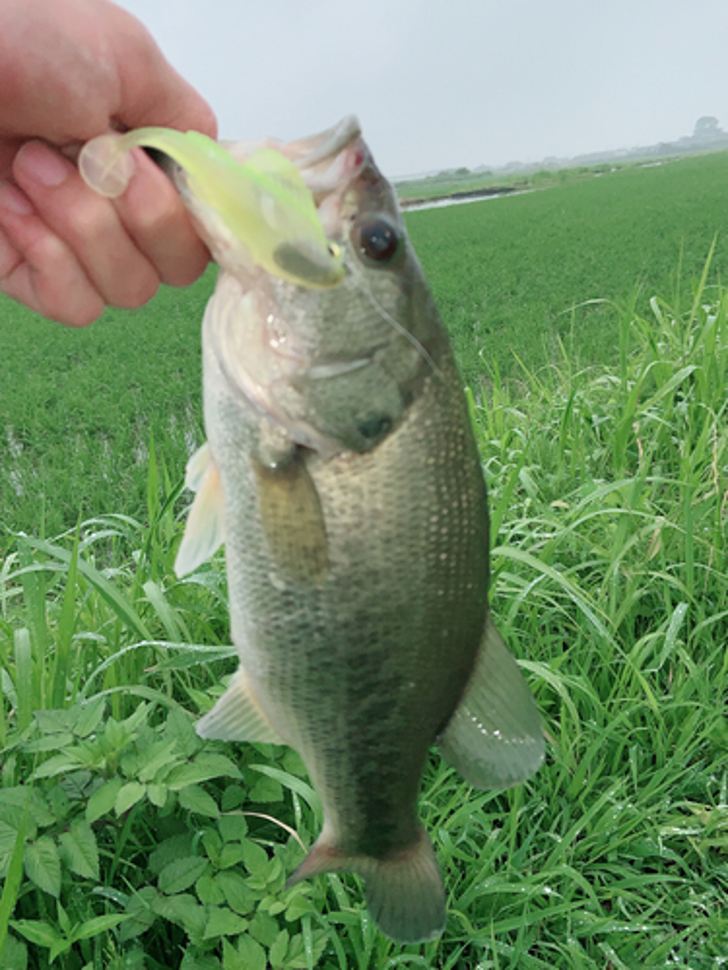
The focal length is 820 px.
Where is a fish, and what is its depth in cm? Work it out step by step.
Pixel: (354, 536)
Endpoints: (296, 146), (412, 937)
Size in pixels = sqrt((412 - 296)^2 + (937 - 146)^2) = 799 px
Real size ≈ 30.8 cm
Distance = focal length * real size / size in pixels = 820 * 30.8 / 799 = 31.6 cm
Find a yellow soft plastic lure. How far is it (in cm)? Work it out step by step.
Pixel: (233, 198)
Endpoints: (94, 138), (342, 257)
Size in pixels = sqrt((342 - 94)^2 + (257 - 138)^2) = 275 px
Real size ≈ 9.1 cm
Distance = focal length * real size / size in pixels = 820 * 9.1 / 275 = 27.1 cm
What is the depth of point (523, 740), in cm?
33.5
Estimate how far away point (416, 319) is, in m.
0.320
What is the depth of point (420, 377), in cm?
31.5
